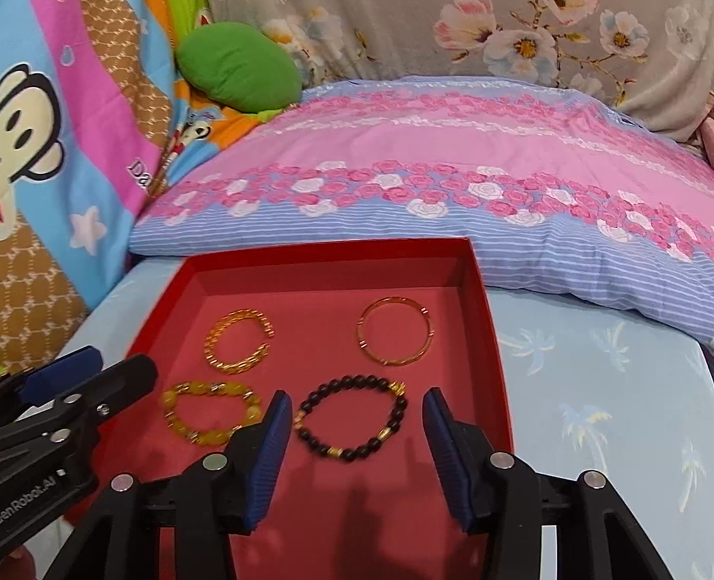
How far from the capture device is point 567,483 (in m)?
0.06

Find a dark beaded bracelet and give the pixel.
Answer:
(351,421)

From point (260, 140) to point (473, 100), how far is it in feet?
1.59

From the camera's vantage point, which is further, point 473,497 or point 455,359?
point 455,359

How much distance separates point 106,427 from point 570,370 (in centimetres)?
33.6

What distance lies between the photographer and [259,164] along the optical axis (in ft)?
1.45

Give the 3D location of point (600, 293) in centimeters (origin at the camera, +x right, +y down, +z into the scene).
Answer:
(19.6, -0.2, 21.2)

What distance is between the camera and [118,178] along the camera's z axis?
0.35 meters

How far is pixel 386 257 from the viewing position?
24.9 cm

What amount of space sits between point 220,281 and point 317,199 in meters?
0.13

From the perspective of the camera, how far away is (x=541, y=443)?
15.6 cm

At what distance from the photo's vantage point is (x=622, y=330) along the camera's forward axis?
20.0cm

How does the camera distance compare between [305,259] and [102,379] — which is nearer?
[102,379]

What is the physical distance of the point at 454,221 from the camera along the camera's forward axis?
27.0 cm

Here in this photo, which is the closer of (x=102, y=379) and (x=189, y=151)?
(x=102, y=379)

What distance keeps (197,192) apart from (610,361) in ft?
1.67

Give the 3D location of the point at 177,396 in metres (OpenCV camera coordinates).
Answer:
(-0.138, 0.079, 0.214)

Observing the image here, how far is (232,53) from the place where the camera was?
0.58 meters
